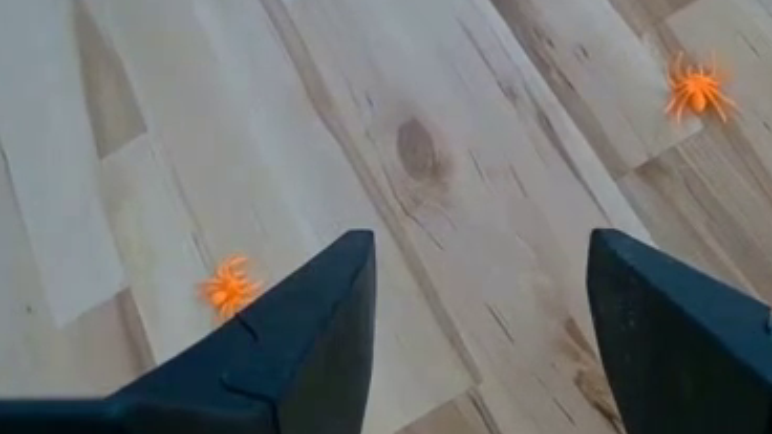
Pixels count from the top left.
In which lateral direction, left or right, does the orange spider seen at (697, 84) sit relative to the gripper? right
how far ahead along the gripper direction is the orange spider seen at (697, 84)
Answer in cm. 18.4
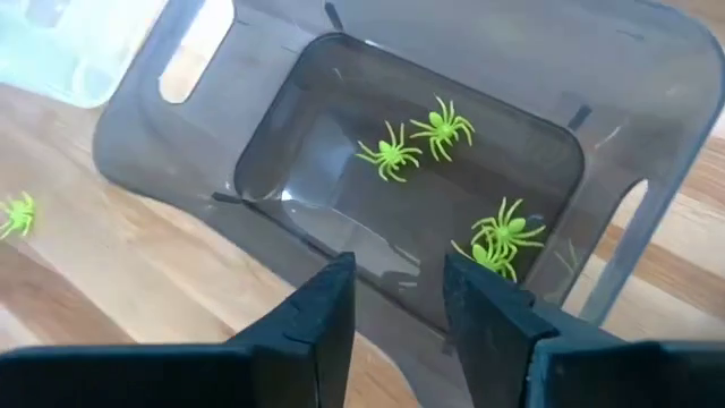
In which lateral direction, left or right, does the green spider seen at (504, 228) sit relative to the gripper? right
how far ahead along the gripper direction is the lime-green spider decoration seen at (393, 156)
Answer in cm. 10.1
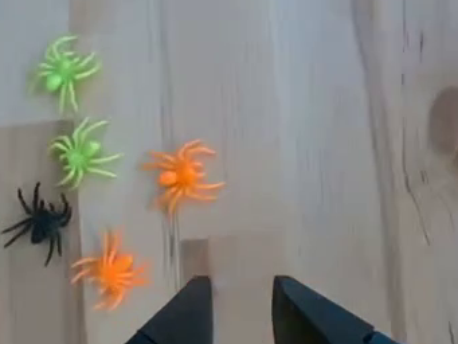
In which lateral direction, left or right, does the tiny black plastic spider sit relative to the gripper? left
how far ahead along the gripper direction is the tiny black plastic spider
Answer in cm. 8.2
